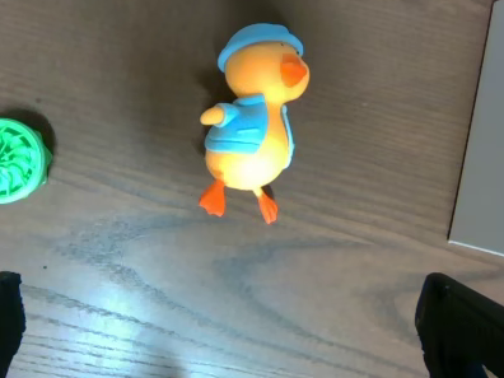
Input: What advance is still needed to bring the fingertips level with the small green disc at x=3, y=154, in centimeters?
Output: 15.2
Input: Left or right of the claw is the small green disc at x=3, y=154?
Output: left
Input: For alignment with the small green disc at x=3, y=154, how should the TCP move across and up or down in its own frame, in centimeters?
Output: 12.8 to the left and 4.0 down
